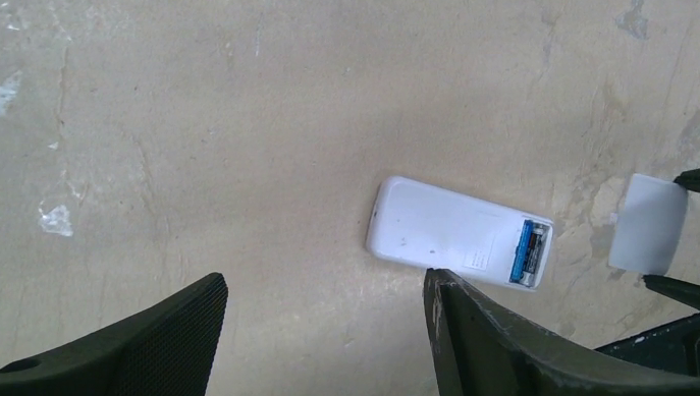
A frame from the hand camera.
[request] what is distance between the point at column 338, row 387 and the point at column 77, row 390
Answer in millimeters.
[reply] My estimate is 251 millimeters.
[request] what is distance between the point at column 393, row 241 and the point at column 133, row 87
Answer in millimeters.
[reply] My estimate is 177 millimeters.
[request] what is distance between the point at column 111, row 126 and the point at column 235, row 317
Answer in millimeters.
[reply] My estimate is 132 millimeters.
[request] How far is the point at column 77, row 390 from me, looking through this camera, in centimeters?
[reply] 6.2 centimeters.
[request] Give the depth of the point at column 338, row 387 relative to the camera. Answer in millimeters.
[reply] I'd estimate 291 millimeters.
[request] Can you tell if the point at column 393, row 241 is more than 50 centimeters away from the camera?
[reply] No
